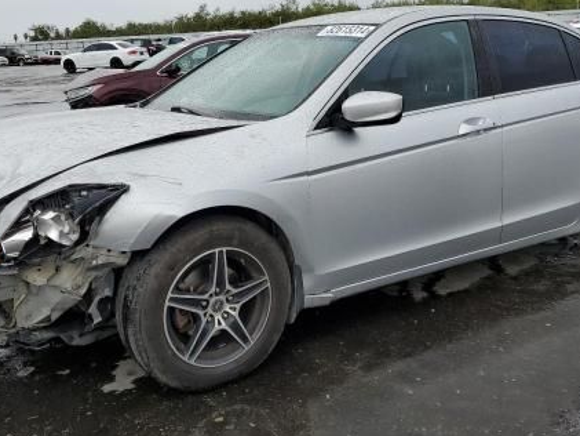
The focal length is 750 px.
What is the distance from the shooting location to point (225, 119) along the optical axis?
3849 millimetres

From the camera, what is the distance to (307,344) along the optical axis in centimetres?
394

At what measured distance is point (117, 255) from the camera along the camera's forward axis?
122 inches

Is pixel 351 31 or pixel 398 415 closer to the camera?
pixel 398 415

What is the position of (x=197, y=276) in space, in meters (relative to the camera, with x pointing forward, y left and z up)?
(3.38, 0.41, -0.26)

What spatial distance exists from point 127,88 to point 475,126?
8.17 meters

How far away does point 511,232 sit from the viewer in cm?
435

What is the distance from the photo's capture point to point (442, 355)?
147 inches

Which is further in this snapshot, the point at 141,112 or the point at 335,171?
the point at 141,112

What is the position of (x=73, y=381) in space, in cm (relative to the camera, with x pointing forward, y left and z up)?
(361, 103, -77)

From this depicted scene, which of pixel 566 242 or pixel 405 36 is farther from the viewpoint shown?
pixel 566 242

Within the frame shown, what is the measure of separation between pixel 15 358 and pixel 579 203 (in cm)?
340

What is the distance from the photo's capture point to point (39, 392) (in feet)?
11.6

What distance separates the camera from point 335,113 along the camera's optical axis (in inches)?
145

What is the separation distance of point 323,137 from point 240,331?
3.27 ft

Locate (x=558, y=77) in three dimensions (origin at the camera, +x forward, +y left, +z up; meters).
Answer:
(4.62, -1.66, 0.86)

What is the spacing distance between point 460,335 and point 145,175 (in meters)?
1.87

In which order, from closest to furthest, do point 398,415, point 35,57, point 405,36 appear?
point 398,415
point 405,36
point 35,57

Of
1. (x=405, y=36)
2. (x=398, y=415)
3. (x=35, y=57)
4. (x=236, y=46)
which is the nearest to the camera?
(x=398, y=415)

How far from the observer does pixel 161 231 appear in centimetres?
312

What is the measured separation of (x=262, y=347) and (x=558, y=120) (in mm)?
2295

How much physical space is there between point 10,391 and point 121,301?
2.75ft

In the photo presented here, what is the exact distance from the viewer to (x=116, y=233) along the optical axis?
10.0 ft
